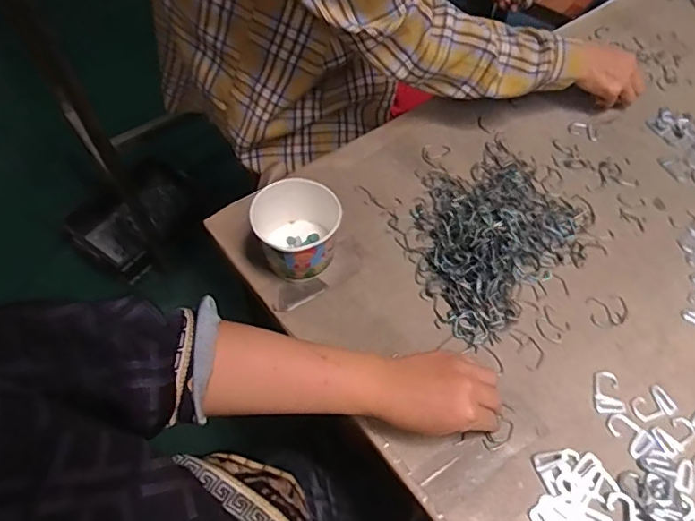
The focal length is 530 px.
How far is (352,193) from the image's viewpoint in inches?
26.58

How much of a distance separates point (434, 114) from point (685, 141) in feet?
1.144

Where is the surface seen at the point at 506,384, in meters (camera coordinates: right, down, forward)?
(0.160, 0.125, 0.530)

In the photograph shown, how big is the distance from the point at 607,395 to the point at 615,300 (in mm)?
117

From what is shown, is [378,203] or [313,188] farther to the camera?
[378,203]

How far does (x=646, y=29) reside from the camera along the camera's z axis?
0.885 m

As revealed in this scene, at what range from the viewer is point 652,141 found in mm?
739

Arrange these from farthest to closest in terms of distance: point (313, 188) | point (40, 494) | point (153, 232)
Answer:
point (153, 232), point (313, 188), point (40, 494)

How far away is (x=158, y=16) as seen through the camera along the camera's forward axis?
0.783 meters

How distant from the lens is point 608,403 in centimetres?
51.7

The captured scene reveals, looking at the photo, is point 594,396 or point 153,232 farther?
point 153,232

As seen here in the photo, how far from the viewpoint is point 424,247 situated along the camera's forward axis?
0.622 m

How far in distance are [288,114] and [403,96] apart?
0.222m

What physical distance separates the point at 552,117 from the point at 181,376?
2.034 feet

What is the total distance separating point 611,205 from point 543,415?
11.98 inches

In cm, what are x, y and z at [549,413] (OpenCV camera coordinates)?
(19.8, 15.0, 51.6)

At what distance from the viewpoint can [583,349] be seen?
1.815 ft

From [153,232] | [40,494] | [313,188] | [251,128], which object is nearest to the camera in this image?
[40,494]

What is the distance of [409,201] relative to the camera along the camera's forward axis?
66.6 centimetres

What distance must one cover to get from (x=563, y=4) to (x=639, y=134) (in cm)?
66.5

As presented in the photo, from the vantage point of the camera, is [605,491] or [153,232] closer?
[605,491]

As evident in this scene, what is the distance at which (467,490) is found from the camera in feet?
1.569

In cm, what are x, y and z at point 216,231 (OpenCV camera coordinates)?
(-15.8, -3.5, 64.7)
